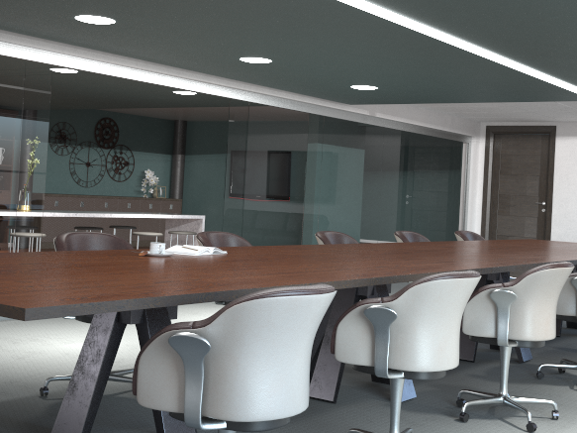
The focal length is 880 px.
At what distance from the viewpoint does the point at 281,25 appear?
5.31 m

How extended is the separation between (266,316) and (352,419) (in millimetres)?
1877

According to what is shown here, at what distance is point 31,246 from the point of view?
6.60 metres

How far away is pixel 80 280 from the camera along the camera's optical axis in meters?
2.75

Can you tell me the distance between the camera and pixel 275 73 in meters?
7.50

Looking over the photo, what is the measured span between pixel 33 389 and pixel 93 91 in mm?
6038

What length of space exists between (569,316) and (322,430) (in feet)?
6.36

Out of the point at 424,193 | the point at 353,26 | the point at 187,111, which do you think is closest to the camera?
the point at 353,26

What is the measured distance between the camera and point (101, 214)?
9.30 metres

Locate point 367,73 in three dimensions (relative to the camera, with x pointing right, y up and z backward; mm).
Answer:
(652, 1173, -7160)

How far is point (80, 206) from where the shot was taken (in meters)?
13.8

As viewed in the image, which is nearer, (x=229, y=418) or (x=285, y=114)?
(x=229, y=418)

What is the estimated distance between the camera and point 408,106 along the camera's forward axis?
35.3 ft

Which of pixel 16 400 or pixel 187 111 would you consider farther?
pixel 187 111

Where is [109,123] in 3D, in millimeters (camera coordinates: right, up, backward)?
(-2965, 1548, -14686)

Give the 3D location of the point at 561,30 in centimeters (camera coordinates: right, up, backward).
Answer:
(157, 107, -492)

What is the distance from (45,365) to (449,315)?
2647 mm

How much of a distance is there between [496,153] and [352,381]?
8162mm

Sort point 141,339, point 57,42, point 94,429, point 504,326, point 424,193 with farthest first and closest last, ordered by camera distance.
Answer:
point 424,193 > point 57,42 > point 504,326 > point 94,429 > point 141,339

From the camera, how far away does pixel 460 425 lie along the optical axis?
4.01 metres

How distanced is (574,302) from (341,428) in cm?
183

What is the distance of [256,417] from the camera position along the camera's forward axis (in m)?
2.36

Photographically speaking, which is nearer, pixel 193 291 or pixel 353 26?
pixel 193 291
